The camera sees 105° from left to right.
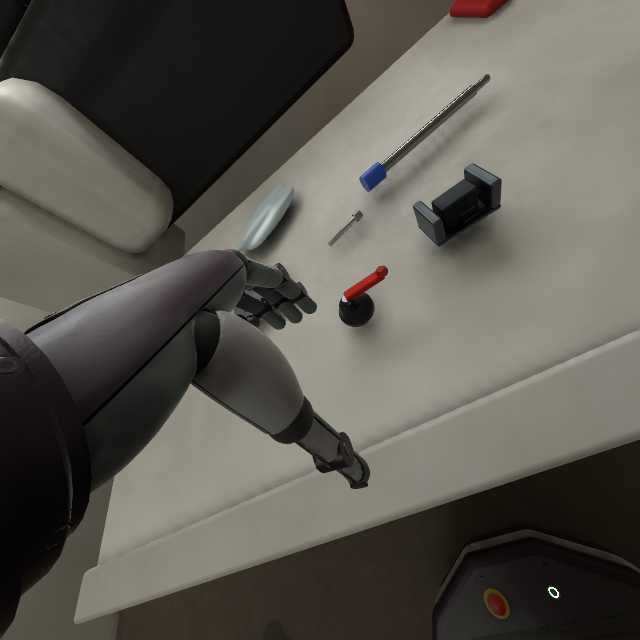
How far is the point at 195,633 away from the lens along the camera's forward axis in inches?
44.26

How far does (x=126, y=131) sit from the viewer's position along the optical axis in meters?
1.075

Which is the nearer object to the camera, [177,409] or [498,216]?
[498,216]

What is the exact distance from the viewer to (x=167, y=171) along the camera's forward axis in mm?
1225

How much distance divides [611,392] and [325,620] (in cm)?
124.8

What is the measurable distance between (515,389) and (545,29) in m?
0.820

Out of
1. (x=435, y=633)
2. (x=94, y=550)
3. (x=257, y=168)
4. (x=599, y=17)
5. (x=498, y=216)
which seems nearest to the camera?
(x=498, y=216)

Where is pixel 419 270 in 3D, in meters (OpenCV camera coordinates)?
(0.191, -0.095, 0.465)

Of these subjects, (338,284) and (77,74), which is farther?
(77,74)

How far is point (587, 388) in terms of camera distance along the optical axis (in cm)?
27.2

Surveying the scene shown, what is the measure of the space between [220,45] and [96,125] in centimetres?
62.2

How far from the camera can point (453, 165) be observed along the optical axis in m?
0.524

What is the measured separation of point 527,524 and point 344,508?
697 millimetres

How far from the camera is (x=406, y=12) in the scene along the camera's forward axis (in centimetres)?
183.7

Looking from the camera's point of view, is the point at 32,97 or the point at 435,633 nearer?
the point at 435,633

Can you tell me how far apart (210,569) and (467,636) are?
61.2 cm

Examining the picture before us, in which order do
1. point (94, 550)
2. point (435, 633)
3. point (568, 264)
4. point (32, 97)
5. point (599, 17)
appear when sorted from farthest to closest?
point (94, 550), point (32, 97), point (435, 633), point (599, 17), point (568, 264)

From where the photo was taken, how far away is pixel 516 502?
2.512 ft

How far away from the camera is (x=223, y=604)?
1.111 meters

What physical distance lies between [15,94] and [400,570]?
2.071 metres

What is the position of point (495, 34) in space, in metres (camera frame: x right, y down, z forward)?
(0.454, -0.738, 0.625)

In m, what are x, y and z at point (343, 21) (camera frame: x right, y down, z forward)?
(0.098, -1.249, 1.013)

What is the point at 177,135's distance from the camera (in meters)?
1.133
